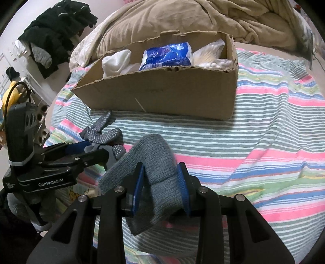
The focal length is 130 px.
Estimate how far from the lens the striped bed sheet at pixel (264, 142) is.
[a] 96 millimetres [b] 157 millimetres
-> [a] 96 millimetres
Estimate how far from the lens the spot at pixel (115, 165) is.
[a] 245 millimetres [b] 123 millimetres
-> [b] 123 millimetres
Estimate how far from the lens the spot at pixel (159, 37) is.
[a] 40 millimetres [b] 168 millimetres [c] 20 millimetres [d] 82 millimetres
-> [b] 168 millimetres
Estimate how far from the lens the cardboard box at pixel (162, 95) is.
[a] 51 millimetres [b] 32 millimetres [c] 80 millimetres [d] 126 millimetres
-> [d] 126 millimetres
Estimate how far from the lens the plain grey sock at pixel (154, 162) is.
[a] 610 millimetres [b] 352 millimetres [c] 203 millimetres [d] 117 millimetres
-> [d] 117 millimetres
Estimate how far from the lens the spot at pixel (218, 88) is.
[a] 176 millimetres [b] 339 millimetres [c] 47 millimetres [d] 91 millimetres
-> [d] 91 millimetres
